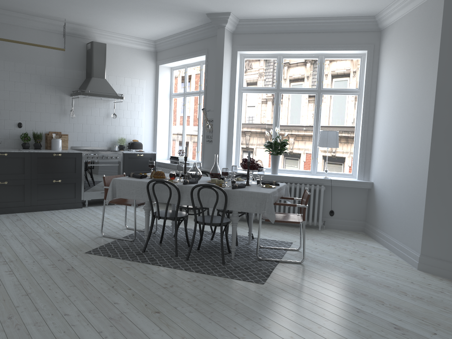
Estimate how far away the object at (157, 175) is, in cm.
512.6
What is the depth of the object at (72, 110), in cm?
735.1
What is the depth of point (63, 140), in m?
7.312
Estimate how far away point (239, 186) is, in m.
4.530
